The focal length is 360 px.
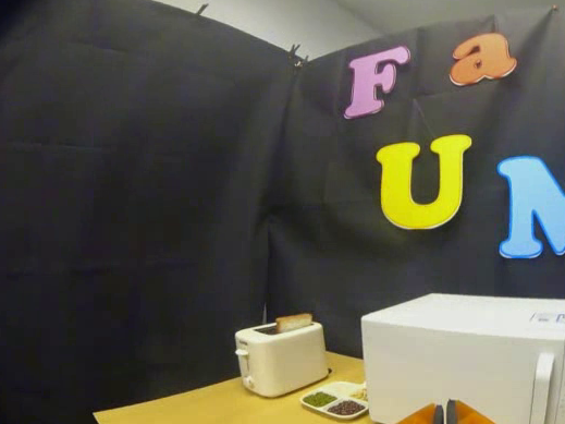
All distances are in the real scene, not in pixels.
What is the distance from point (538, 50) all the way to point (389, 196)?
0.711 m

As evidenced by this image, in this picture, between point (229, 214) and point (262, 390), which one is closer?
point (262, 390)

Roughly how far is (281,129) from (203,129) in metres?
0.338

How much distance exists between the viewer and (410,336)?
17.97 inches

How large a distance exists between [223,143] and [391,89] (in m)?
0.624

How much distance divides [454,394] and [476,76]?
1.006 metres

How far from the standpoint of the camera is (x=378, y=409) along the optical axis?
1.648 ft

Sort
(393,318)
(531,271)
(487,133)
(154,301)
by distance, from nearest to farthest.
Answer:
1. (393,318)
2. (531,271)
3. (487,133)
4. (154,301)

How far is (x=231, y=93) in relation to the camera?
1.343 m

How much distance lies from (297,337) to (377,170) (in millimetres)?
630

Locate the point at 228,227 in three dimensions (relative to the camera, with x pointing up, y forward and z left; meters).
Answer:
(-0.054, 1.269, 0.197)

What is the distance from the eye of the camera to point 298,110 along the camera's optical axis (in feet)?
4.697

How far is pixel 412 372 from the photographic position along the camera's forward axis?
45.3 centimetres

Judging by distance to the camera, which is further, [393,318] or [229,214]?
[229,214]

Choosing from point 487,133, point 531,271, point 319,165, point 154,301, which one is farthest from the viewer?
point 319,165

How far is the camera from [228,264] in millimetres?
1246

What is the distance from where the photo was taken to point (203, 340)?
3.733 feet

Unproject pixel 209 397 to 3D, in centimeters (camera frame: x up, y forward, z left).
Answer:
(-47.0, 75.1, 22.6)

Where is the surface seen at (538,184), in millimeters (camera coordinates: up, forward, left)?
(99, 710, -610)

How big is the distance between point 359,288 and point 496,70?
0.884 meters

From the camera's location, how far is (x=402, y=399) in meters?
0.466

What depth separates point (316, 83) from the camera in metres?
1.423

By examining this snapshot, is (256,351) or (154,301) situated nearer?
(256,351)
